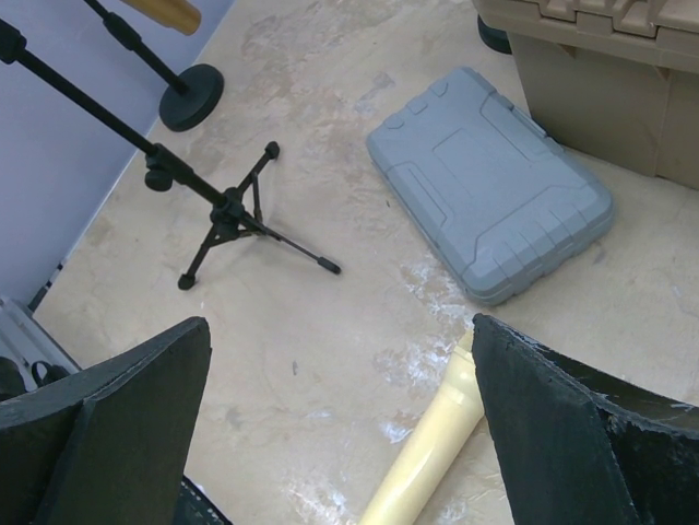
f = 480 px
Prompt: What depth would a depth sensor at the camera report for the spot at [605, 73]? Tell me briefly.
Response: Approximately 29 centimetres.

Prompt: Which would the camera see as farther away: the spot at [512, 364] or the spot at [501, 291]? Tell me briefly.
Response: The spot at [501, 291] lies farther out.

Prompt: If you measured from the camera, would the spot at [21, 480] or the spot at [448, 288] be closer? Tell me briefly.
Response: The spot at [21, 480] is closest.

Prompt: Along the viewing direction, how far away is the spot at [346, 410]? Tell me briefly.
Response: 40 centimetres.

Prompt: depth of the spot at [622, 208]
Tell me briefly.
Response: 36 centimetres.

